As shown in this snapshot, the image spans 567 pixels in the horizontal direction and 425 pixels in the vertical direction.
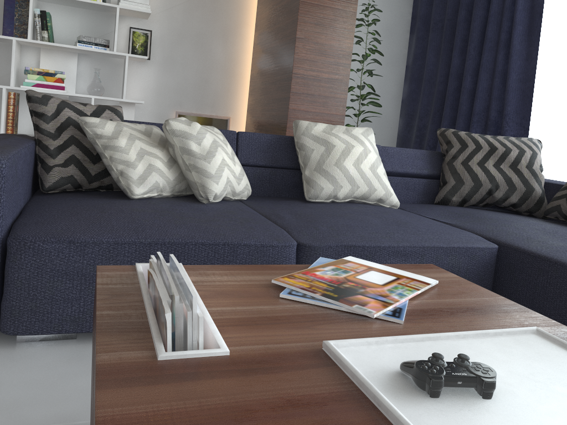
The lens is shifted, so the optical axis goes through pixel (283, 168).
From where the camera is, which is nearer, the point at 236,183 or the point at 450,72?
the point at 236,183

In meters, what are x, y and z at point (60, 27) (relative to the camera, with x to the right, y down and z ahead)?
(-1.80, -1.14, 3.95)

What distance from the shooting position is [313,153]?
2.31m

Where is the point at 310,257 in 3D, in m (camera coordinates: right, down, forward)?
(0.09, 0.28, 1.56)

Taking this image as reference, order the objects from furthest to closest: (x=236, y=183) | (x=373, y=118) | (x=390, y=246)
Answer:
(x=373, y=118)
(x=236, y=183)
(x=390, y=246)

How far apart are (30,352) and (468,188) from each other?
2.16m

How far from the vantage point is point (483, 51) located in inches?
155

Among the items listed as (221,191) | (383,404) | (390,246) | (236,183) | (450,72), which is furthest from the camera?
(450,72)

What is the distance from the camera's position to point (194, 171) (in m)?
1.93

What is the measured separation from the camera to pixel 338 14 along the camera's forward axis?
3.53 metres

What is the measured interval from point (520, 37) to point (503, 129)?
2.27ft

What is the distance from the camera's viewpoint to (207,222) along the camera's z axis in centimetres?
161

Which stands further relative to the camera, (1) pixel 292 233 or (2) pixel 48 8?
(2) pixel 48 8

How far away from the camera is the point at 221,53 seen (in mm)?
4426

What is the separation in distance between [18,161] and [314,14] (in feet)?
8.14

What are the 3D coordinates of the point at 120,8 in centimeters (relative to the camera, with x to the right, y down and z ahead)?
(-126, -125, 380)

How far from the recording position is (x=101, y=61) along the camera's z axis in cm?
408

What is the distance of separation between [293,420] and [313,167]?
179 centimetres

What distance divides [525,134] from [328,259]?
2965 millimetres

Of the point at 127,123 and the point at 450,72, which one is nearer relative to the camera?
the point at 127,123

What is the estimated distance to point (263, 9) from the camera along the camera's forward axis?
13.7 feet

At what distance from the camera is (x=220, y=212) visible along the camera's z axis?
1.81 meters

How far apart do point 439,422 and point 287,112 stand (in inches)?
120
